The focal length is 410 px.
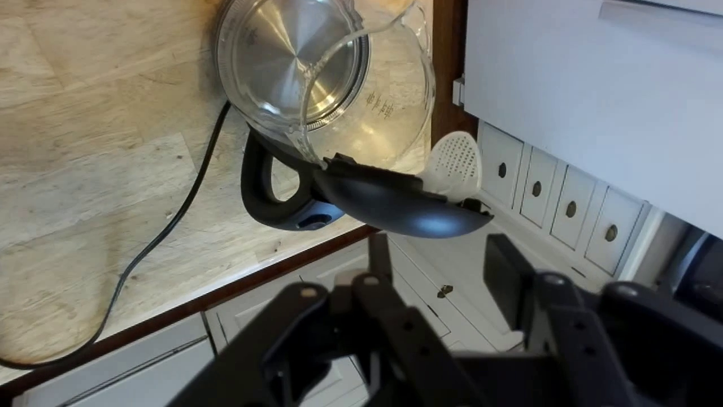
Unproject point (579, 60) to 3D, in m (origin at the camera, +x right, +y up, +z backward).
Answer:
(0.631, 0.428, -1.220)

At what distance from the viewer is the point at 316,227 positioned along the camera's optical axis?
0.333 metres

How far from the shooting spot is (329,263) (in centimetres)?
166.5

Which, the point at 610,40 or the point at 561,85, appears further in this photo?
the point at 561,85

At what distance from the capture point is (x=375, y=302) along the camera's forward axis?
113 mm

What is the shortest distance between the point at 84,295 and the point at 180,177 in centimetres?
17.8

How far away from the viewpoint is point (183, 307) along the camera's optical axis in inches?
60.76

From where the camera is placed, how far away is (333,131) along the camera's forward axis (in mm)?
305

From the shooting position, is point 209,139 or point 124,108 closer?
point 124,108

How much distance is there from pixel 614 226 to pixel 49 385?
6.598 feet

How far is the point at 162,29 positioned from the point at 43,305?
0.326 m

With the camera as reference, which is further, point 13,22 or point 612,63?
point 612,63

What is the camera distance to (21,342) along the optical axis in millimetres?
462

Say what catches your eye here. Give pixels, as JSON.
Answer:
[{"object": "cord", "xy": [164, 234]}]

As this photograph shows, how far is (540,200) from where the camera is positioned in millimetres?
1671

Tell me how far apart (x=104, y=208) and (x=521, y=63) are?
4.448ft

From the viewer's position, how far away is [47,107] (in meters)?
0.364

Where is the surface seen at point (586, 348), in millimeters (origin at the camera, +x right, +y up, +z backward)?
(47, -30, -88)
